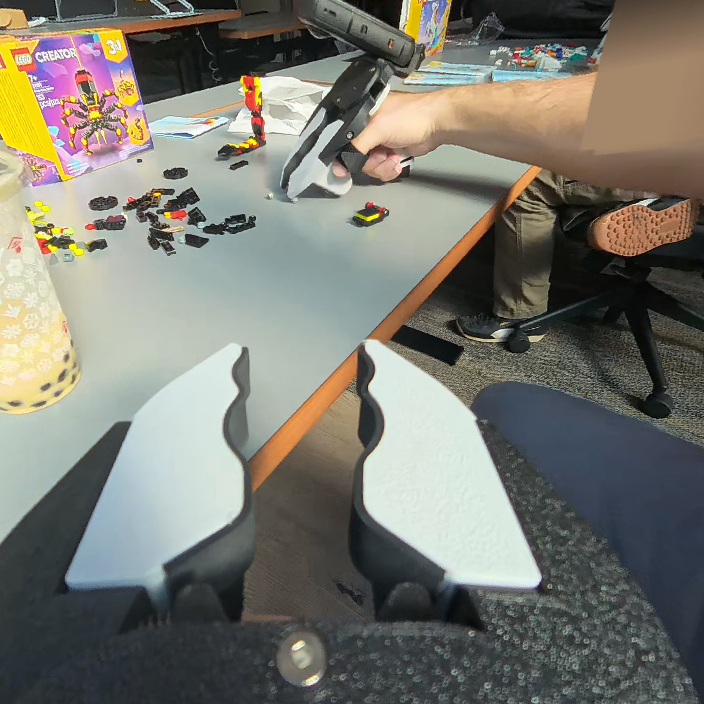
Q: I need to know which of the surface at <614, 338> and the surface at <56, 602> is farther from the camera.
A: The surface at <614, 338>.
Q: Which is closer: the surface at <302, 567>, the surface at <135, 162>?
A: The surface at <135, 162>.
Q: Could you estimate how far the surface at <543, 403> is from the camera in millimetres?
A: ~432 mm.
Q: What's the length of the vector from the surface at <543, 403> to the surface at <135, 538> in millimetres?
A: ~433 mm.
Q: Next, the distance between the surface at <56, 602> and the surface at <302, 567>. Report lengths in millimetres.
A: ~891 mm.
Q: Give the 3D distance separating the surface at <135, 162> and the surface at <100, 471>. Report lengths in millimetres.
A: ~628 mm.
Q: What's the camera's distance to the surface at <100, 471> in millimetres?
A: ~72 mm.
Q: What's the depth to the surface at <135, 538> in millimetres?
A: ~61 mm.
